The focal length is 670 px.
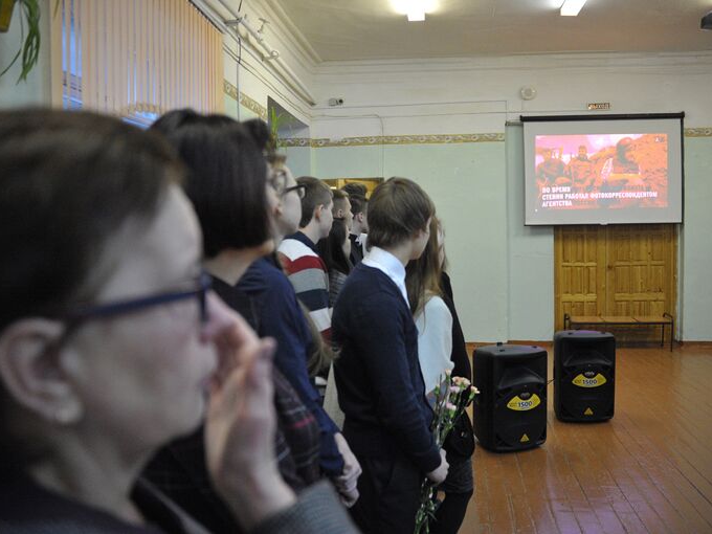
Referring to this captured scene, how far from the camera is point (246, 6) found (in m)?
6.13

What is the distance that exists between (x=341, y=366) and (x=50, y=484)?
160 centimetres

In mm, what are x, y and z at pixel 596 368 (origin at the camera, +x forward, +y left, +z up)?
(5433, -1953, -821)

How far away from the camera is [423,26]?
7892mm

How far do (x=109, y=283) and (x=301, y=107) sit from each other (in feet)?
27.6

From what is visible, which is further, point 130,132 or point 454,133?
point 454,133

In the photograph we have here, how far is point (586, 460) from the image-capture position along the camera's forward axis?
15.1 feet

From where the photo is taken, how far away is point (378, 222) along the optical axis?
7.82 ft

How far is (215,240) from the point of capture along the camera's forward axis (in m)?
1.18

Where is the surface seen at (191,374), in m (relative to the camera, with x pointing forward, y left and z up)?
(0.64, 0.16, -0.10)

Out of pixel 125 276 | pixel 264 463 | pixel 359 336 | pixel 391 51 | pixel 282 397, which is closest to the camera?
pixel 125 276

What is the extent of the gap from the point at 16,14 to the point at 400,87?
6984 mm

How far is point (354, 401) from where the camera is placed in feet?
7.15

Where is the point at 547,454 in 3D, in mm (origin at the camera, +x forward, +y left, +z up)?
(4746, -1356, -1333)

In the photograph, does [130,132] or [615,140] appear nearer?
[130,132]

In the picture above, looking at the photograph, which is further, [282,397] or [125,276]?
[282,397]

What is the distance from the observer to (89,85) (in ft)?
11.4

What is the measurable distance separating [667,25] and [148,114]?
664cm

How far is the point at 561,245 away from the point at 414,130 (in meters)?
2.63

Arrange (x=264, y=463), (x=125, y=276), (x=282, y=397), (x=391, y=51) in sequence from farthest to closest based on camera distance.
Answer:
(x=391, y=51), (x=282, y=397), (x=264, y=463), (x=125, y=276)

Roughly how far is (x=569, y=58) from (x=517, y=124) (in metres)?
1.10

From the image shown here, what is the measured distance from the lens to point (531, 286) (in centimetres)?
938

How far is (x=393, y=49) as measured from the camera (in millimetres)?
8855
